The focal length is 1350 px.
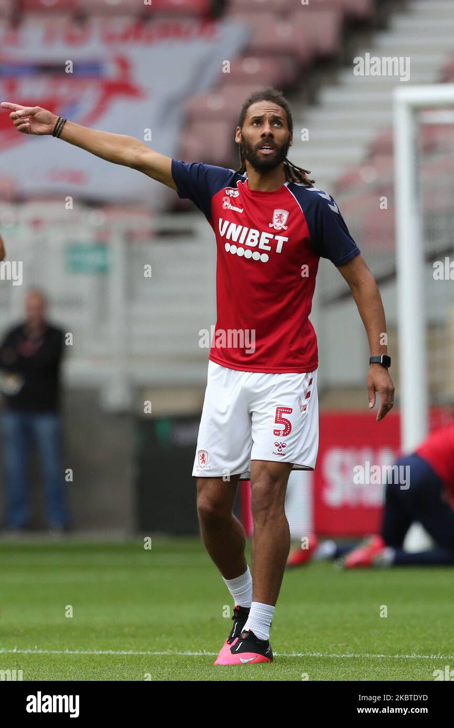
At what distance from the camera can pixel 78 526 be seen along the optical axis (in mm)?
14883

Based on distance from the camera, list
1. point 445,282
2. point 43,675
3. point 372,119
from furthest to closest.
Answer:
point 372,119, point 445,282, point 43,675

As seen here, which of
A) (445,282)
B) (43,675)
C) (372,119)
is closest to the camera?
(43,675)

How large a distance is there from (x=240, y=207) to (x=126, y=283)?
953 cm

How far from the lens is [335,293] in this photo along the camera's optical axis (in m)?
14.6

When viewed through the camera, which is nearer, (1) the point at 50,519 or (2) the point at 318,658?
(2) the point at 318,658

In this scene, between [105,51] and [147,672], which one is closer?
[147,672]

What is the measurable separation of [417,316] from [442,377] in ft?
6.11

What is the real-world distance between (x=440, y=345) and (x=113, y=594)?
16.7 ft

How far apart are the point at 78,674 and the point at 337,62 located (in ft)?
52.4

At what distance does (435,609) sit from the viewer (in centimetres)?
762

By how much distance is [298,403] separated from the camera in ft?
17.7

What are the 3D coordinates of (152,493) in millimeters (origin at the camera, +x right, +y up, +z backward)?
(-771, -1348, -14000)

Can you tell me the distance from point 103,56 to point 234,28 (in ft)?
6.35

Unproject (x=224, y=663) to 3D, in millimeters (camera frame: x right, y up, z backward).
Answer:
(-11, -1164, -5234)

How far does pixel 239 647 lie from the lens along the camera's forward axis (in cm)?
529

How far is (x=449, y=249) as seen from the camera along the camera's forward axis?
42.4 feet

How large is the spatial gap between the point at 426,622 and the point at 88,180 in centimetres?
1235

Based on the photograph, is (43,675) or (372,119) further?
(372,119)

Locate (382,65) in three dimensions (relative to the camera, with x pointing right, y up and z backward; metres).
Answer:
(2.32, 4.47, -20.16)

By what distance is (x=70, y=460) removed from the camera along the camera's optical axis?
590 inches

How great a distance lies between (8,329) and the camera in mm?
14719

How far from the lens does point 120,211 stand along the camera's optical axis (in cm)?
1769
